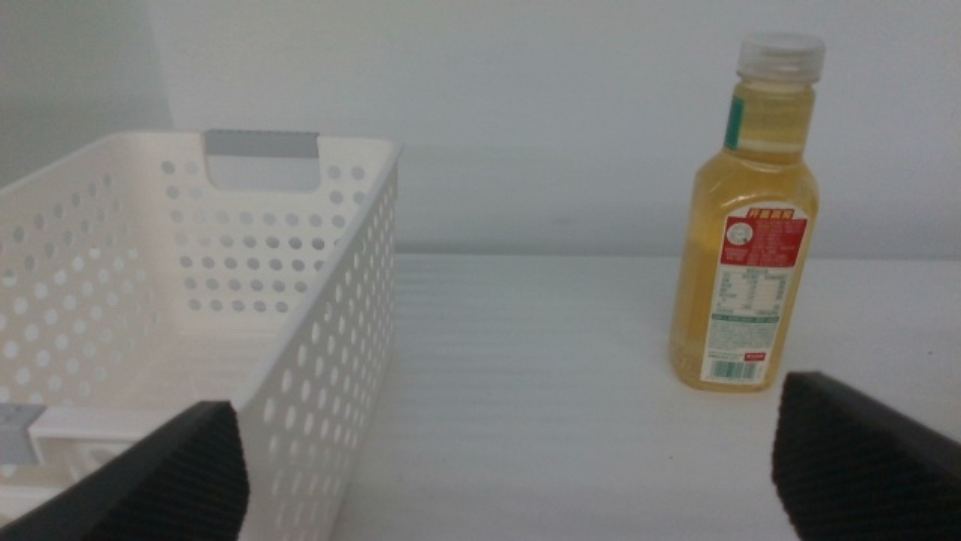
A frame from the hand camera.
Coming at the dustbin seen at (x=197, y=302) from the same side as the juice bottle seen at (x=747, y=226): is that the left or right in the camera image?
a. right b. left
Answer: a
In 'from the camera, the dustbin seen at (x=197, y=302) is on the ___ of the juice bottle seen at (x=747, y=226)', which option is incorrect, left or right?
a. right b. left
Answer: a
